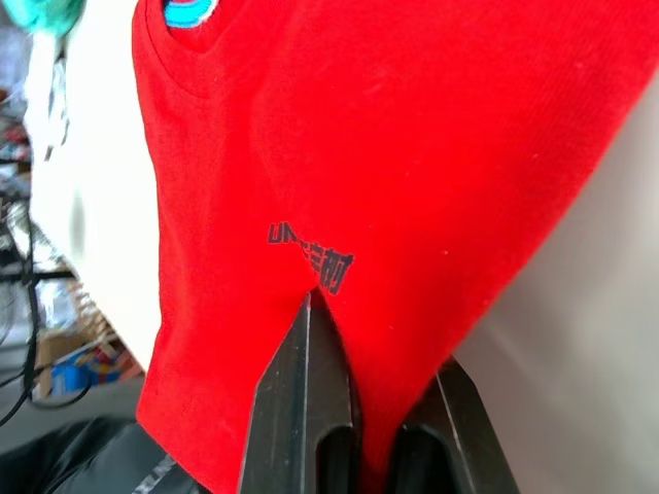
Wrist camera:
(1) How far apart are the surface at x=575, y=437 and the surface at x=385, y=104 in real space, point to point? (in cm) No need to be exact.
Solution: 8 centimetres
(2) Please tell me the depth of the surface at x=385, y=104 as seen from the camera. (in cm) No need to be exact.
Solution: 7 centimetres
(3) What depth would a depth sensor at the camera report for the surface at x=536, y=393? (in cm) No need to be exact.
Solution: 9 centimetres
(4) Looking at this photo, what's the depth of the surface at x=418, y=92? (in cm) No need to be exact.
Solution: 7 centimetres
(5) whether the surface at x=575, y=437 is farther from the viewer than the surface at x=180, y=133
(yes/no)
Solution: No
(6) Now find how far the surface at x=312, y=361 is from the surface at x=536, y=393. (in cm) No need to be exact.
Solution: 5 centimetres
